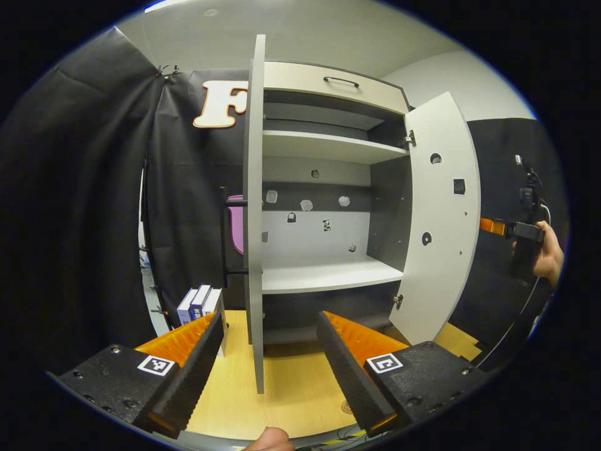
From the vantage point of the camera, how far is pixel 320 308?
69.3 centimetres

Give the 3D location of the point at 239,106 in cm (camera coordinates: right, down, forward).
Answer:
(-22.6, -55.7, 65.9)

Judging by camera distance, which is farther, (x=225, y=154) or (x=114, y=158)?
(x=225, y=154)

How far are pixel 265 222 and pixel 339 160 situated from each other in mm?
400

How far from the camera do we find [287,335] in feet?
1.720

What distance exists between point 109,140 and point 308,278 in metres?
0.807

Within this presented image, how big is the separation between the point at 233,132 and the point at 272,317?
801mm

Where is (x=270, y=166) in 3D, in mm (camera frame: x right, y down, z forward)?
(-106, -245, 701)

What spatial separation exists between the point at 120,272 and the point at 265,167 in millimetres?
696

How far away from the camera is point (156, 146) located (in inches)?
22.41

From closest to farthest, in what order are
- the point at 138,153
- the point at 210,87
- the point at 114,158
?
the point at 114,158, the point at 138,153, the point at 210,87

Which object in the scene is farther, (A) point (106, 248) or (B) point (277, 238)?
(B) point (277, 238)

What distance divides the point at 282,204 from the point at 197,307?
1.616 ft

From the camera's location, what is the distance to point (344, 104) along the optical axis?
503 mm

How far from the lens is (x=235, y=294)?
2.724ft

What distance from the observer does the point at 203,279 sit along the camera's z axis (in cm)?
75.7

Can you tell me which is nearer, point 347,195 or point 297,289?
point 297,289

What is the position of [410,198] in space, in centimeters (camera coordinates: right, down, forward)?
(35.0, -9.6, 56.0)

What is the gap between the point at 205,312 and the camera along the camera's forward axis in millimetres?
476

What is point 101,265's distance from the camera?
1.281ft

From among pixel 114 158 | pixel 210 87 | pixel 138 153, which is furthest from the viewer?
pixel 210 87

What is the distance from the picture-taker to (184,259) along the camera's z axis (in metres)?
0.716

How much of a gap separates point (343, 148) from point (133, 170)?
726 mm
